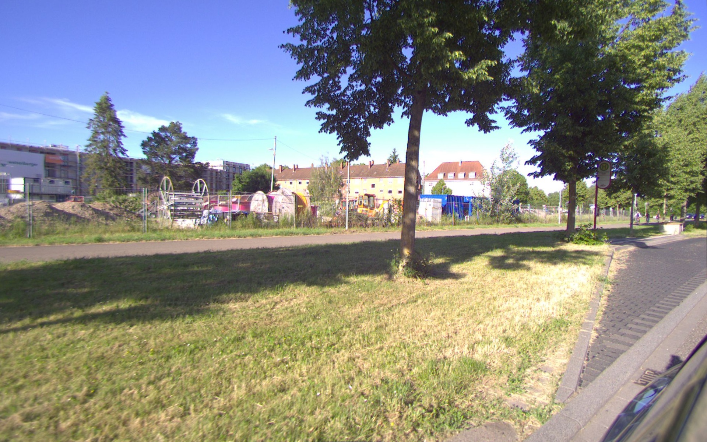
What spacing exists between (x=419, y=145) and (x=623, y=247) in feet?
34.8

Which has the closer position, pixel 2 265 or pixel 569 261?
pixel 2 265

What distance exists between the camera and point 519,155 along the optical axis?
33686mm

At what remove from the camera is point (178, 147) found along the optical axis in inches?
2672

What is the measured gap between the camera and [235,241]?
13.5 meters

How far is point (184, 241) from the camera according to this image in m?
13.1

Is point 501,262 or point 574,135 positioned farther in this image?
point 574,135

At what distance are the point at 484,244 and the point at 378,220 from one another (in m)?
10.4

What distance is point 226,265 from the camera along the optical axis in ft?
28.0

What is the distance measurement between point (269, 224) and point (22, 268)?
11.4 metres

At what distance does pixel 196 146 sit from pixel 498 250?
2738 inches

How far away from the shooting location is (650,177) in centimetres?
2044

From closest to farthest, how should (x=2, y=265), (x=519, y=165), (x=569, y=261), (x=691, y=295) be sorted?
(x=691, y=295)
(x=2, y=265)
(x=569, y=261)
(x=519, y=165)

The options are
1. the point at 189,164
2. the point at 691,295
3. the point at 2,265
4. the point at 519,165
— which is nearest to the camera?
the point at 691,295

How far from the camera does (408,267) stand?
7936 mm

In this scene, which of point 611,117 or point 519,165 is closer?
point 611,117

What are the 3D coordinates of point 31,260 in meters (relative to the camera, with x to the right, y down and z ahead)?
(-7.03, 0.94, 8.11)

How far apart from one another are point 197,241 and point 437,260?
28.2 feet

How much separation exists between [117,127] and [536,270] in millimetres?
70437

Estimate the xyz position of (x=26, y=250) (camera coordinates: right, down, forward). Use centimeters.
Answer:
(-880, 89, 998)

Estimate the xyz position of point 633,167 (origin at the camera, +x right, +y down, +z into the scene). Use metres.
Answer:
(16.21, -2.72, 20.84)

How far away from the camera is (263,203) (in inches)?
927

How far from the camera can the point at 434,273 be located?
820 cm
